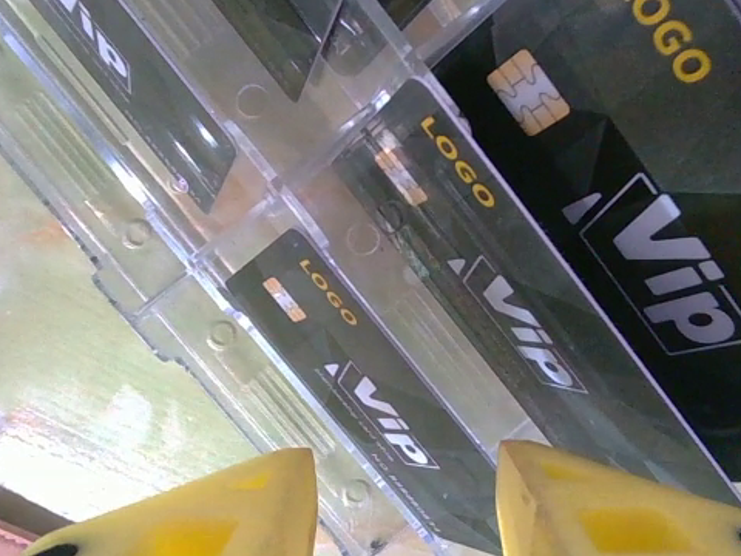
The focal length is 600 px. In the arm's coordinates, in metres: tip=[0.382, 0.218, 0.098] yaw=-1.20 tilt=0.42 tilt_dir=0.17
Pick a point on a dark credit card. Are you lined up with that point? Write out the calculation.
Dark credit card: pixel (289, 292)
Going straight down, the gripper lands at: (393, 417)
Gap right in the image ≈ -0.020 m
Gap up in the image ≈ 0.025 m
Image right, in the arm's axes = (cos(yaw), sin(yaw)) = (cos(-1.20), sin(-1.20)) = (0.362, -0.932)
Image up, in the arm's axes = (-sin(yaw), cos(yaw)) = (0.932, 0.362)
Move = gap right × image right + gap up × image up = -0.020 × (0.362, -0.932) + 0.025 × (0.932, 0.362) = (0.016, 0.028) m
Goal = tip + move = (0.382, 0.218) + (0.016, 0.028) = (0.398, 0.246) m
Length of the move = √(0.016² + 0.028²) = 0.032 m
Lined up (within 0.02 m)? 0.032 ≥ 0.02, so no
